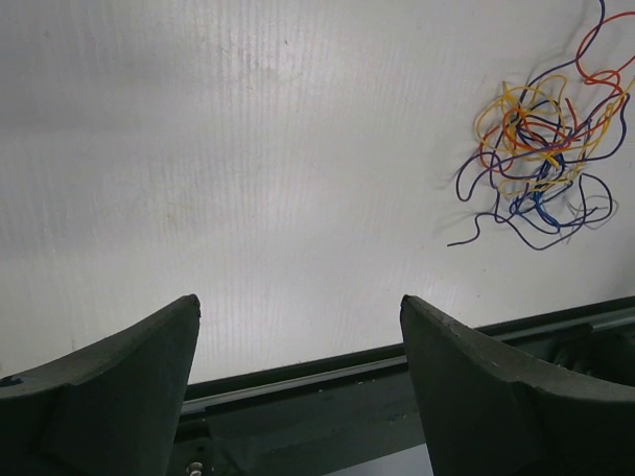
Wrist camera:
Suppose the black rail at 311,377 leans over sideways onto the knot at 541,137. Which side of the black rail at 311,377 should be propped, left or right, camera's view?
Right.
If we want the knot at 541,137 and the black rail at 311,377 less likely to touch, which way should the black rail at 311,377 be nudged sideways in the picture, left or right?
Left.
